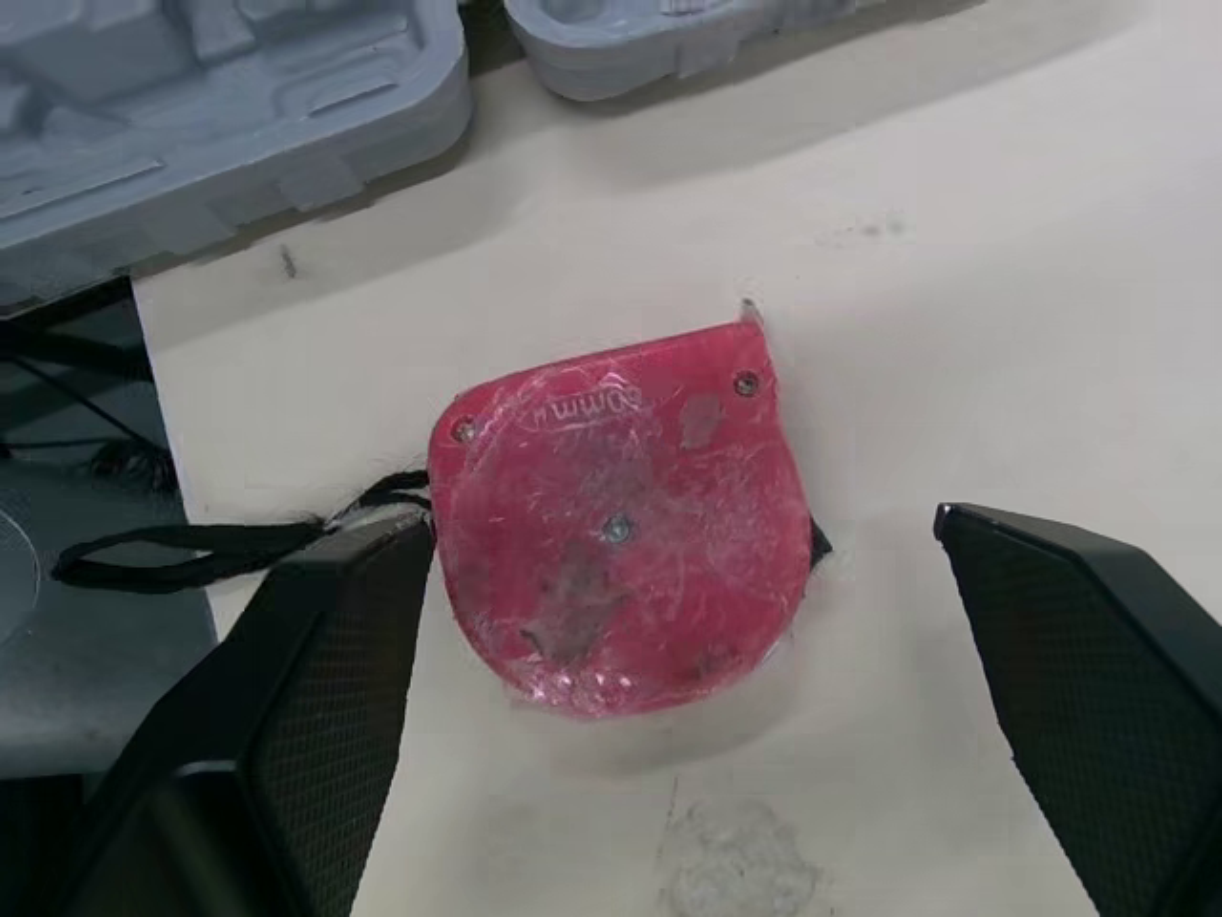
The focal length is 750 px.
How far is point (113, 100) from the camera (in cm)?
14.2
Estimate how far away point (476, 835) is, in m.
0.117
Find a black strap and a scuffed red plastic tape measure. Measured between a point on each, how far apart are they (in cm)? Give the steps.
Black strap: pixel (235, 549), depth: about 12.7 cm
Scuffed red plastic tape measure: pixel (625, 533), depth: about 10.9 cm
Gap across the image: about 6.6 cm
Depth gap = 12.7 - 10.9 = 1.8 cm
Total distance = sqrt(gap across the image^2 + depth gap^2) = sqrt(6.6^2 + 1.8^2) = 6.8 cm
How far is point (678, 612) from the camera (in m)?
0.107
